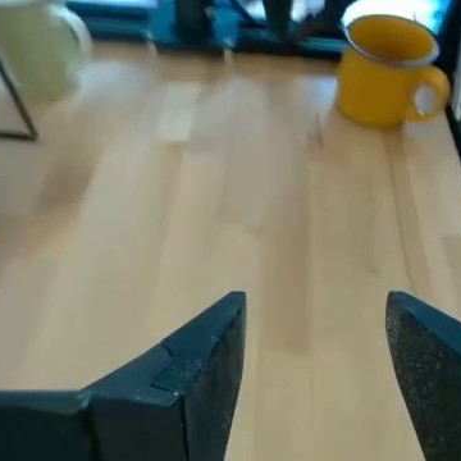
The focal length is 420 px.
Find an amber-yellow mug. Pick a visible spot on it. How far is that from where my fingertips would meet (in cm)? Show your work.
Where the fingertips would meet: at (314, 307), depth ≈ 11.0 cm
Amber-yellow mug: at (393, 87), depth ≈ 48.3 cm
Forward = object depth − fingertip depth = 48.3 − 11.0 = 37.3 cm
Right of the fingertips ≈ 12.7 cm
Down from the fingertips ≈ -19.1 cm
Total distance = √(forward² + right² + down²) = √(37.3² + 12.7² + (-19.1)²) = 43.8 cm
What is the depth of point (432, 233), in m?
0.445
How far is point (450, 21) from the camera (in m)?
0.558
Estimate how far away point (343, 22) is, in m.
0.595
